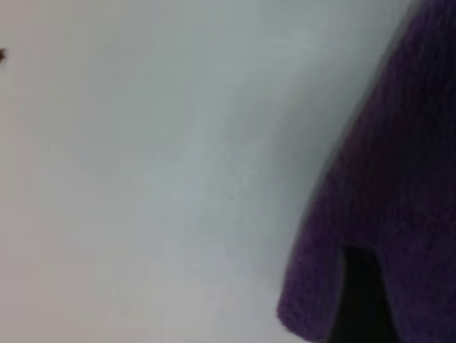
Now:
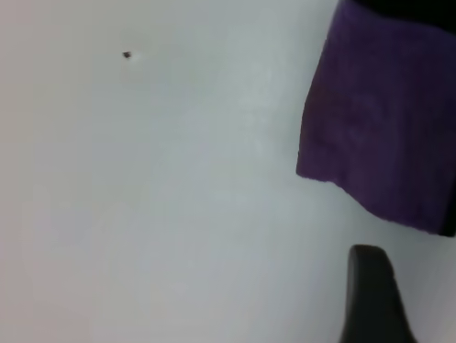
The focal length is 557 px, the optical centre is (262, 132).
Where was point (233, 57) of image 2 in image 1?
[232, 36]
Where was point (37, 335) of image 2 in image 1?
out of view
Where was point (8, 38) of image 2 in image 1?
out of view
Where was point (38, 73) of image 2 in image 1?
out of view
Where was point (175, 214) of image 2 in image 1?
out of view
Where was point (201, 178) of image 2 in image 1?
[180, 283]
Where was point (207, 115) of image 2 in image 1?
[185, 160]
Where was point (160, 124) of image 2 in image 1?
[90, 183]
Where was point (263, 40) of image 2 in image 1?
out of view
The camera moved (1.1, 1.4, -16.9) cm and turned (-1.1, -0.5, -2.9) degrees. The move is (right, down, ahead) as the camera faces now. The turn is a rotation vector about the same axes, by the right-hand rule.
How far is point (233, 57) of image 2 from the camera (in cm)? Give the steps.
Same point in image 1: (232, 36)
Lens distortion: small
Without the rotation = (232, 36) rotated by (1.1, 0.5, 2.9) degrees = (242, 24)
Shift in y = 24 − 57 = -33 px
Pixels from centre = 24 − 132 = -108 px
Depth = (focal length × move down − pixels from centre × move ahead) ÷ shift = (557 × 1.4 − (-108) × (-16.9)) ÷ (-33) = (779.8 − 1825.2) ÷ (-33) = -1045.4 ÷ (-33) = 31.7 cm
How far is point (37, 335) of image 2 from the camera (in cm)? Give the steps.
Same point in image 1: out of view, so can't triangulate
Depth by eye ≈ 39.5 cm
